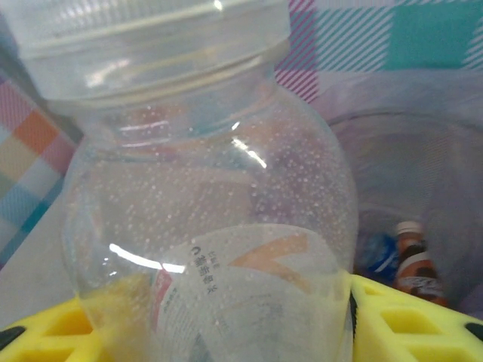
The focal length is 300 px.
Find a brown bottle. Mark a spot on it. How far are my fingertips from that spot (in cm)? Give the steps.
Where the fingertips would meet: pixel (242, 293), depth ≈ 9.3 cm
Brown bottle: pixel (416, 278), depth ≈ 37.5 cm
Forward = object depth - fingertip depth = 37.5 - 9.3 = 28.2 cm
Right of the fingertips ≈ 22.7 cm
Down from the fingertips ≈ 8.8 cm
Total distance = √(forward² + right² + down²) = √(28.2² + 22.7² + 8.8²) = 37.3 cm
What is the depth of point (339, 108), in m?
0.33
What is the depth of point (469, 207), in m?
0.33
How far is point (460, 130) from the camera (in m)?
0.30
